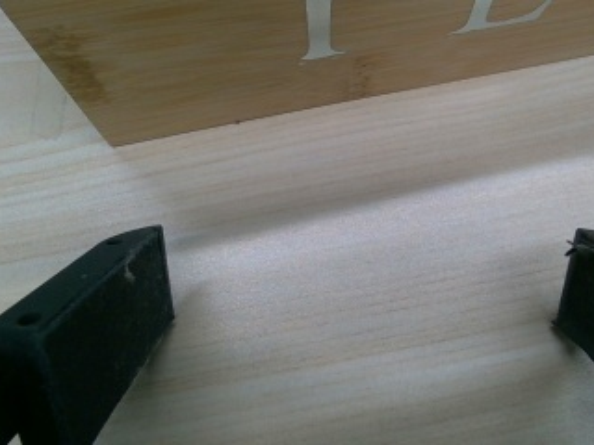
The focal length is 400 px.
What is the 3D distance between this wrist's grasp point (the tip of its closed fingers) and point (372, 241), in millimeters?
11

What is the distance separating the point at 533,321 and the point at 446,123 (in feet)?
0.198

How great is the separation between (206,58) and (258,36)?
1.4 cm

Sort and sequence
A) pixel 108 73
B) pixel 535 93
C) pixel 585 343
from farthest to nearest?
pixel 535 93 → pixel 108 73 → pixel 585 343

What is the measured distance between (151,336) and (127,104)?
6.1 cm

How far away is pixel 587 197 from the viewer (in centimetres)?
10.2

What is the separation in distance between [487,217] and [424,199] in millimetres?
17

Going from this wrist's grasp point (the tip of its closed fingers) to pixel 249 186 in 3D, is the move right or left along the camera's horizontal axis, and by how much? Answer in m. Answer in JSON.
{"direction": "left", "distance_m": 0.031}

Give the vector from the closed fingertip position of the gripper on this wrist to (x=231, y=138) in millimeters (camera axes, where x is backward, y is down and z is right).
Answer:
(-8, -32, -38)

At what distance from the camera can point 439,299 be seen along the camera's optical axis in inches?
3.67

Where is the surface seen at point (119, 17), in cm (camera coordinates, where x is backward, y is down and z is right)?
(-8.6, -4.3, -3.7)

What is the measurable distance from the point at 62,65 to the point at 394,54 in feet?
0.268

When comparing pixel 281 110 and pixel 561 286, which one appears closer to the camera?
pixel 561 286

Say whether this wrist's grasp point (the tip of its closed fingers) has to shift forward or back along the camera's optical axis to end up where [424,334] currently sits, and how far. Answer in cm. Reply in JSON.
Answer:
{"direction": "back", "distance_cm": 2.3}

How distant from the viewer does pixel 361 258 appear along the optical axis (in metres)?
0.100

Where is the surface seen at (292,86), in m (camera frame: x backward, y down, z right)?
(-0.113, -0.038, -0.001)

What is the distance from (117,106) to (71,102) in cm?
3.4

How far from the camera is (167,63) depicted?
0.099 m

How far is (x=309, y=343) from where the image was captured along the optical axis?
9.1 centimetres

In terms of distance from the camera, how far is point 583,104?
0.382 ft

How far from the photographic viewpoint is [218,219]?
0.108 meters

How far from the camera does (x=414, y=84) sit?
121 mm

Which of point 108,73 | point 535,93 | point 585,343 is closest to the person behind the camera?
point 585,343

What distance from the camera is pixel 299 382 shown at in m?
0.088

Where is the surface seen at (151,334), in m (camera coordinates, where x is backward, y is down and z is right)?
(-0.080, 0.022, -0.028)

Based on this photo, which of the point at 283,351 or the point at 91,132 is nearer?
the point at 283,351

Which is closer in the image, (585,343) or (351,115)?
(585,343)
